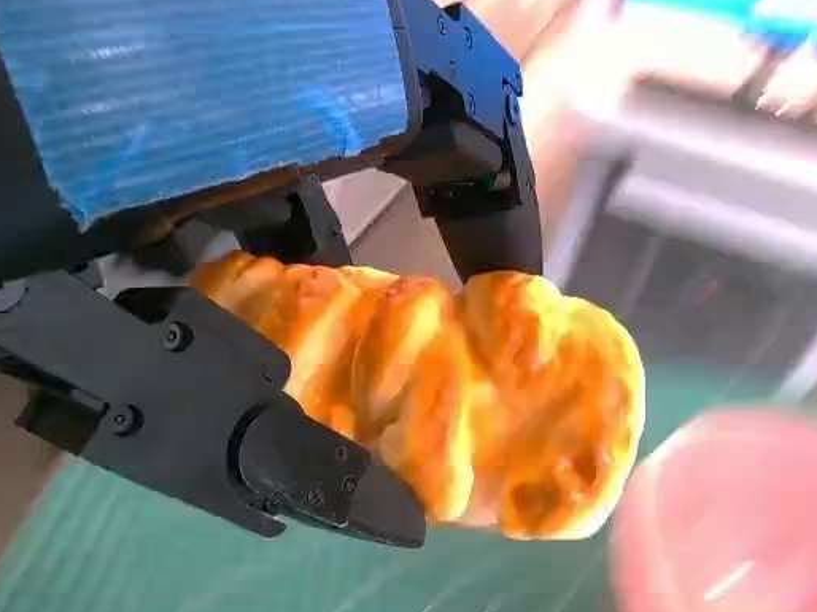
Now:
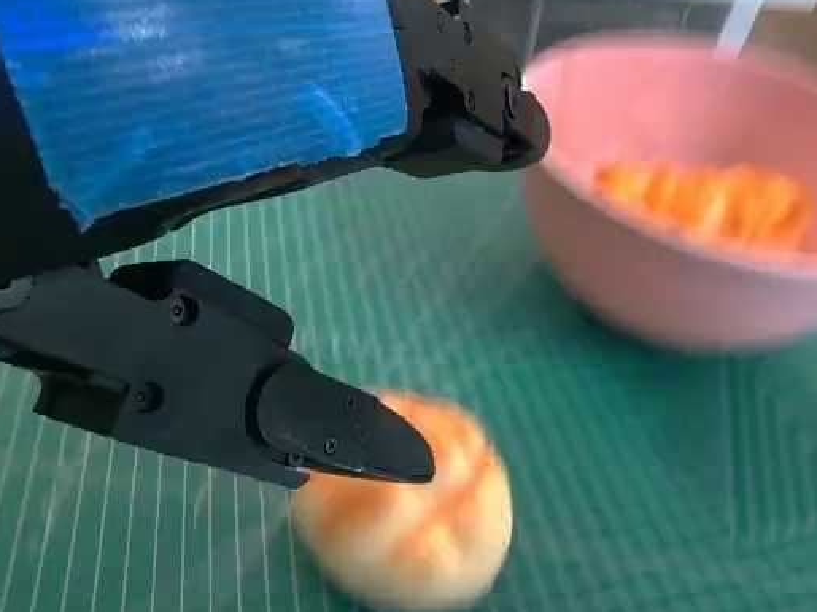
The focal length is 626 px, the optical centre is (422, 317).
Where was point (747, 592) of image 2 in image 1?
out of view
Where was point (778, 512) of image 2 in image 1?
out of view
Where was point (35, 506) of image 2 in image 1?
out of view
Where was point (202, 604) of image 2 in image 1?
out of view
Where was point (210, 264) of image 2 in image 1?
[236, 562]
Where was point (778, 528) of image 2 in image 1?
out of view
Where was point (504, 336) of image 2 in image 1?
out of view
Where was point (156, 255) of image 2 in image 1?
[181, 531]
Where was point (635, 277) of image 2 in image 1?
out of view
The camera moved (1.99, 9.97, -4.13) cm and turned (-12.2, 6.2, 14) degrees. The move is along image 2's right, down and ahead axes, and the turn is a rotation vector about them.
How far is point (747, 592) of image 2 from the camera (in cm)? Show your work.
Same point in image 1: out of view, so can't triangulate
Depth ~ 23.2 cm
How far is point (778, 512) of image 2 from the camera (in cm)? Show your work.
Same point in image 1: out of view, so can't triangulate
Depth ~ 25.7 cm
